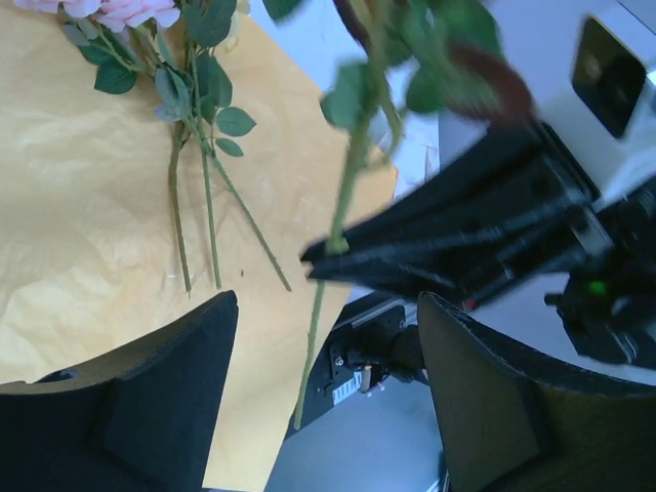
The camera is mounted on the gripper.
As for the spot at pixel (606, 115) and the spot at pixel (334, 335), the farther away is the spot at pixel (334, 335).
The spot at pixel (427, 208) is at a depth of 195 mm.
The estimated depth of the spot at pixel (373, 332) from the camera is 696 mm.
